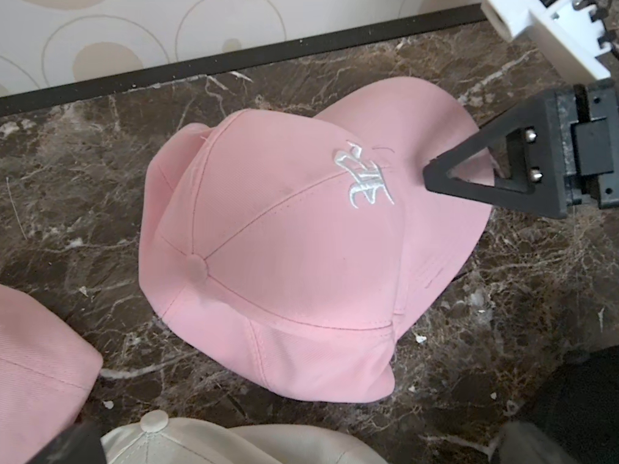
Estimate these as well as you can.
- planar gripper move to the brim near <402, 114>: Right: 76 mm / up: 12 mm
- gripper advance to level with the brim near <402, 114>: 234 mm
- the pink cap near <300, 244> from gripper fingertips: 120 mm
